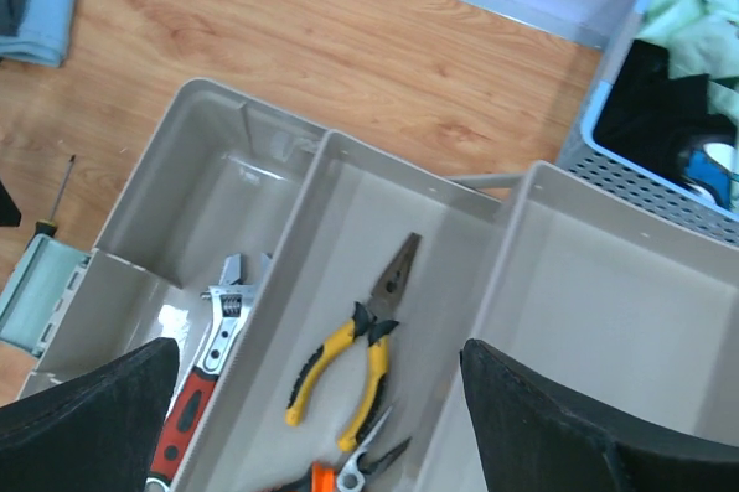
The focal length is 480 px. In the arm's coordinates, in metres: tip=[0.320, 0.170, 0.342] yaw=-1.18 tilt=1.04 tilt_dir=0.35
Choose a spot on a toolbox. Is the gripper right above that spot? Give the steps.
Toolbox: at (605, 295)
Spot straight below the gripper: (314, 363)
Gap right in the image: about 0.180 m
Gap up in the image: about 0.040 m
Image right, in the arm's axes = (cos(yaw), sin(yaw)) = (cos(-1.18), sin(-1.18)) = (0.381, -0.925)
Image up, in the arm's axes = (-sin(yaw), cos(yaw)) = (0.925, 0.381)
Move = gap right * image right + gap up * image up = 0.180 * (0.381, -0.925) + 0.040 * (0.925, 0.381) = (0.106, -0.151) m
Target = tip + move = (0.320, 0.170) + (0.106, -0.151) = (0.426, 0.019) m
Length of the move = sqrt(0.106^2 + (-0.151)^2) = 0.184 m
Lined up (within 0.02 m)? 0.184 >= 0.02, so no
